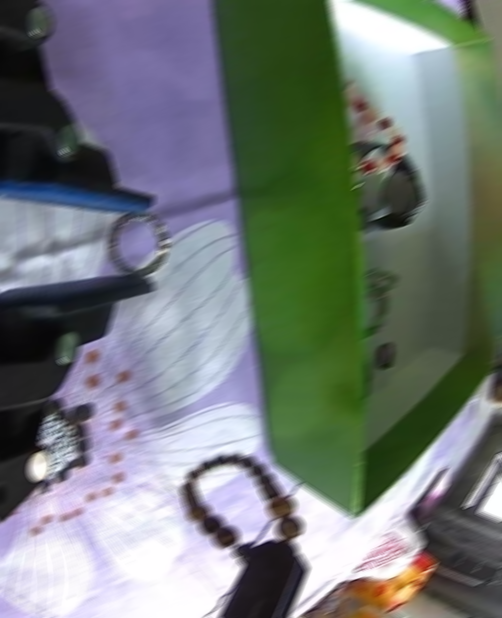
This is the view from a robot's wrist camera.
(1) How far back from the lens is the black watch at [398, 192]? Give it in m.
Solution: 0.24
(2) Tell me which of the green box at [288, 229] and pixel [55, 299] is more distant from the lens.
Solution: green box at [288, 229]
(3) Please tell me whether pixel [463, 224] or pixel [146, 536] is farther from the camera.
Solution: pixel [463, 224]
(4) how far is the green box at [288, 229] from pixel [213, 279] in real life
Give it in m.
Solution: 0.05
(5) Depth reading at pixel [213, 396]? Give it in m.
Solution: 0.21
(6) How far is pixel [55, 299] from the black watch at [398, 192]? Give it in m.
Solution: 0.23
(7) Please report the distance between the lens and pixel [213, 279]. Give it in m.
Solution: 0.19
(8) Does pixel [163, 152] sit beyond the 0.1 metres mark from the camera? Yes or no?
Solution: yes
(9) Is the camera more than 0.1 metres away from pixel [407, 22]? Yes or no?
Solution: yes
